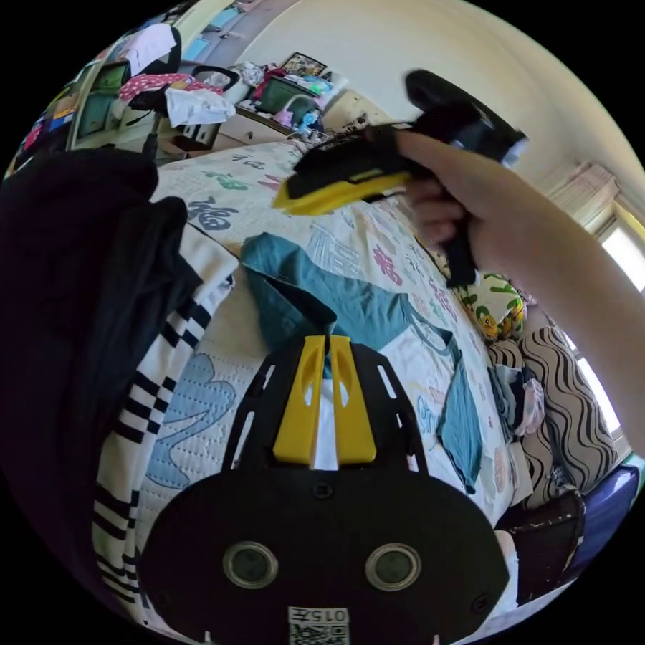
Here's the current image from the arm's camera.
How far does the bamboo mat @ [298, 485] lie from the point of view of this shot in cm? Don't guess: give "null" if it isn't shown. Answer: null
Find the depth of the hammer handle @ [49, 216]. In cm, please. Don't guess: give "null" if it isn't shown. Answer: null
Can you measure the point at [367, 296] to the patterned quilt @ [225, 189] in cm? Don't guess: give "null" if it isn't shown. Answer: ~34.7 cm.
